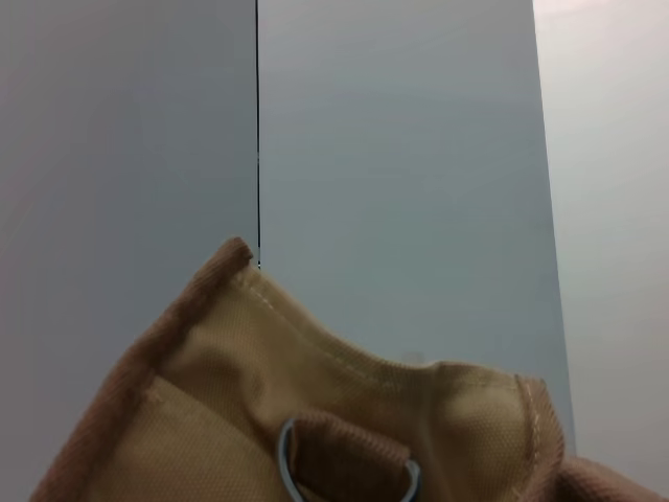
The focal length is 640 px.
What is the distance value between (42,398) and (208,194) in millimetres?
318

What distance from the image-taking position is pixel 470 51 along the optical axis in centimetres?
93.4

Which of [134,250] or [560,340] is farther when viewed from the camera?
[560,340]

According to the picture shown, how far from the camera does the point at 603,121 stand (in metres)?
0.991

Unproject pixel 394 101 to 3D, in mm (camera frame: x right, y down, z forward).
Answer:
(94, -214, 898)

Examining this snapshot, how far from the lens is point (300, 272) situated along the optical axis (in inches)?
32.72

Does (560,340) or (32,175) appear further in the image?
(560,340)

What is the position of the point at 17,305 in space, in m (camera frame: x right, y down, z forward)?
(-0.246, 0.041, 0.511)

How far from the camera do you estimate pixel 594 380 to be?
0.951 m

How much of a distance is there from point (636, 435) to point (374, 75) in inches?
24.76

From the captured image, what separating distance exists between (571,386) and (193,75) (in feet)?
2.294

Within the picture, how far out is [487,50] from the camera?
0.940 m

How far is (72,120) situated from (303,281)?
1.160ft

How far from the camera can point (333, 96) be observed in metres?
0.880

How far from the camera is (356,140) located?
0.878 meters

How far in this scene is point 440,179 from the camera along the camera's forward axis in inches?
35.23

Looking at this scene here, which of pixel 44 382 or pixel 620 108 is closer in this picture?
pixel 44 382

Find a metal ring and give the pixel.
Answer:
(287, 464)
